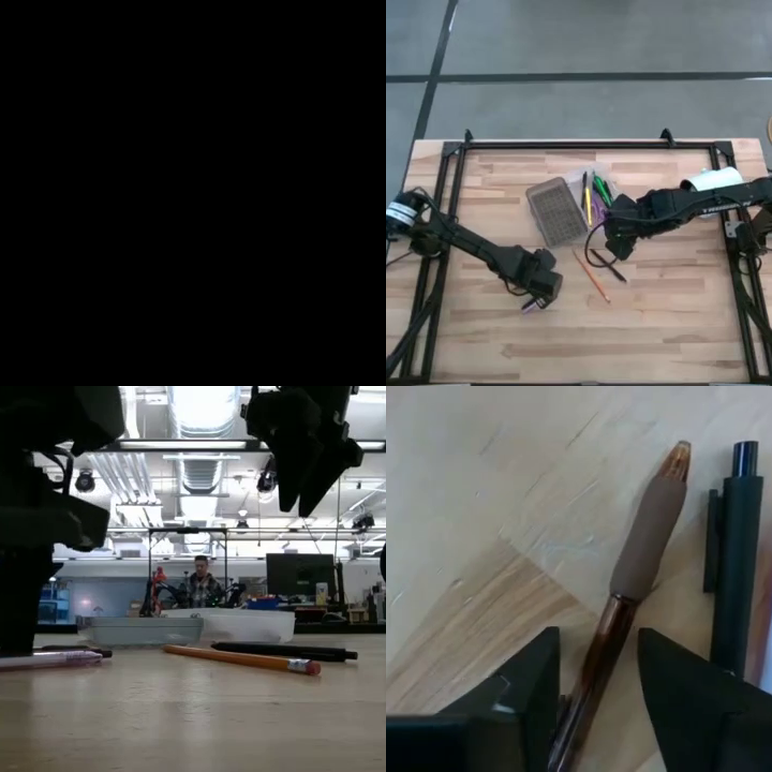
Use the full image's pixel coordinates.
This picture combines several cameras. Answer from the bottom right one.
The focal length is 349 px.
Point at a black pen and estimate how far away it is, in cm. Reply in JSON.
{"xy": [735, 558], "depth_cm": 8.8}
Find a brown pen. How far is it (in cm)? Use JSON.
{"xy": [645, 536], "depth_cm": 8.8}
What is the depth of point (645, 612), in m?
0.096
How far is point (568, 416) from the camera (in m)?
0.087
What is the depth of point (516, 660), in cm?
8.1
